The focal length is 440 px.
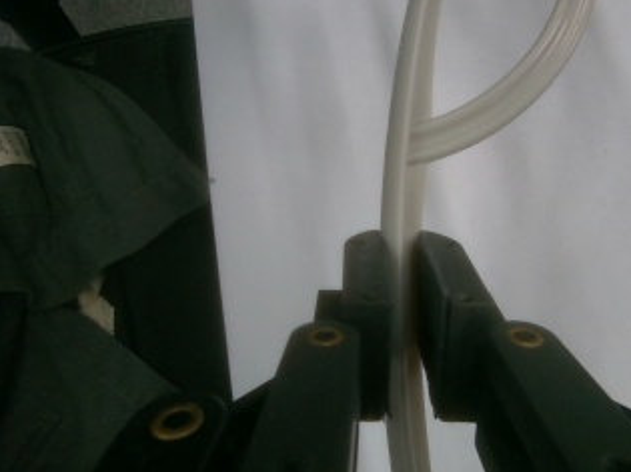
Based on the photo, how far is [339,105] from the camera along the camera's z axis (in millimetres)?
239

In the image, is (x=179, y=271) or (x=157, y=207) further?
(x=157, y=207)

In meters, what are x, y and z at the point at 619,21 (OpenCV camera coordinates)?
(0.169, -0.120, 0.224)

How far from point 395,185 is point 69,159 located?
12.43 inches

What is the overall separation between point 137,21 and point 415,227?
1.218 metres

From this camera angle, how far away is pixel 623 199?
20.1cm

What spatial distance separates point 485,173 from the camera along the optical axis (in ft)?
0.709

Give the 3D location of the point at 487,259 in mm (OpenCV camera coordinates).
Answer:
(84, 11, 205)

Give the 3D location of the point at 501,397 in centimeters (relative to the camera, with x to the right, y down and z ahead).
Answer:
(2.6, 2.3, 5.9)

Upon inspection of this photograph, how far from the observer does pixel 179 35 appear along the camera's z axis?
0.393 meters

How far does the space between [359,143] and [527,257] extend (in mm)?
104

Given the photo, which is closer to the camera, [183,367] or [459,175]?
[459,175]

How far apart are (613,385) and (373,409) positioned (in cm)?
16.8

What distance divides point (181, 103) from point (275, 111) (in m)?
0.139

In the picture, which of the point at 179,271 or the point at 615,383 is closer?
the point at 615,383

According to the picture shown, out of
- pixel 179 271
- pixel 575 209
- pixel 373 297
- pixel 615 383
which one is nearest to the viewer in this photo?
pixel 373 297

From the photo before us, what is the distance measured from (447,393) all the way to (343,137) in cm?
18.1

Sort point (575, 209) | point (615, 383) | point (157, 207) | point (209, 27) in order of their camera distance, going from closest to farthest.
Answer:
1. point (615, 383)
2. point (575, 209)
3. point (209, 27)
4. point (157, 207)

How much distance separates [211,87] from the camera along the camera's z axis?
10.05 inches

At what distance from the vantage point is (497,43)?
9.19 inches

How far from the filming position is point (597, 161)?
0.208 meters

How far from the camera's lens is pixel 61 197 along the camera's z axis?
1.057 ft

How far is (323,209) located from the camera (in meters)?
0.226
